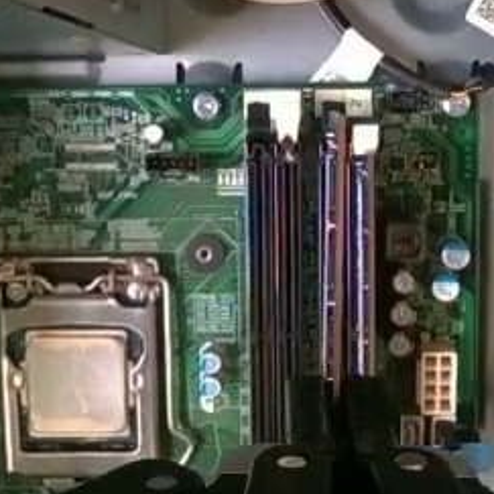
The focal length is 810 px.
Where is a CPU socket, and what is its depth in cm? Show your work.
Pixel: (82, 320)
Edge pixels: (4, 372), (169, 355)
Apparent size = √((169 − 4)² + (372 − 355)²) = 166 px
Physical size ≈ 4.9 cm
Depth = focal length × physical size ÷ apparent size = 810 × 4.9 ÷ 166 = 23.9 cm
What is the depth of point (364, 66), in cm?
23.4
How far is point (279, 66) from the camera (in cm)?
24.2
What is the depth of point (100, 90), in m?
0.235
